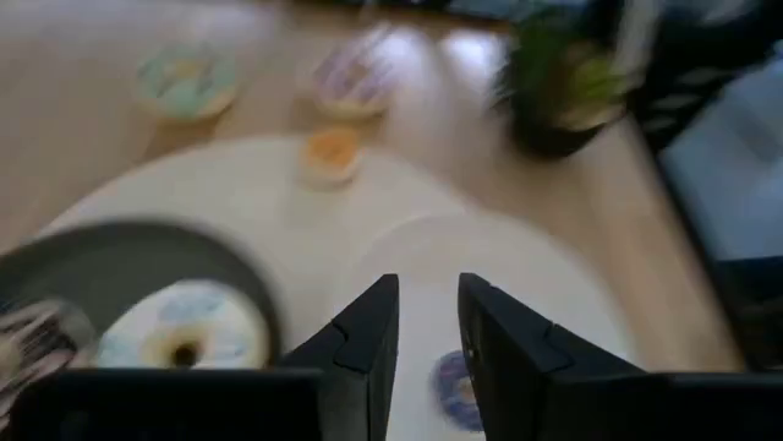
Along the approach axis, how far is the dark grey plate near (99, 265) ahead of the jaws? Answer: around 131 millimetres
If I wanted my jaws lined up with the dark grey plate, how far would I slide sideways? Answer: 201 millimetres to the left
